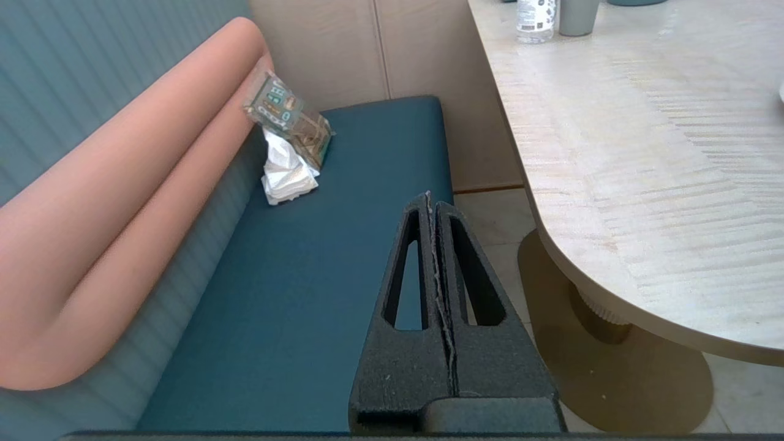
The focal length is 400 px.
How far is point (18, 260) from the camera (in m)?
0.47
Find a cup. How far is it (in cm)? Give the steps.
Position in the image: (580, 26)
Endpoints: (560, 18), (595, 18)
Size in the image = 595 - 560 = 35 px
True size ≈ 6.3 cm
Depth = focal length · true size / size in the image = 400 · 6.3 / 35 = 72.0 cm
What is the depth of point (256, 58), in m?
1.13
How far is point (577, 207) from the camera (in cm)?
39.0
